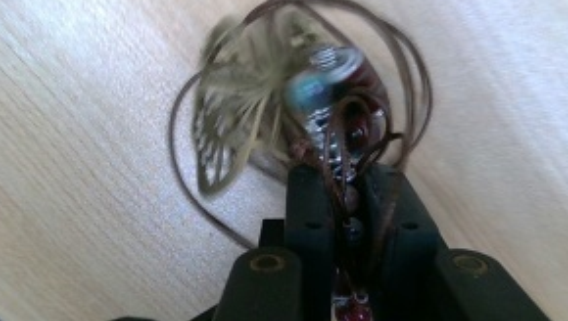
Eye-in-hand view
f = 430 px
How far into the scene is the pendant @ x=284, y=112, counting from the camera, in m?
Maybe 0.091 metres.
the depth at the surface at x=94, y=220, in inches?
Maybe 4.6 inches.
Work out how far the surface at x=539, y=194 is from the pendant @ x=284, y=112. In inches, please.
My estimate is 2.9 inches.
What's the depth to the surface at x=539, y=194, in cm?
The depth is 11.0 centimetres.
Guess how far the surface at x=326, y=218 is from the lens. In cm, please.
Around 7.7 centimetres.
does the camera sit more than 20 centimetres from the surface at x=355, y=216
no
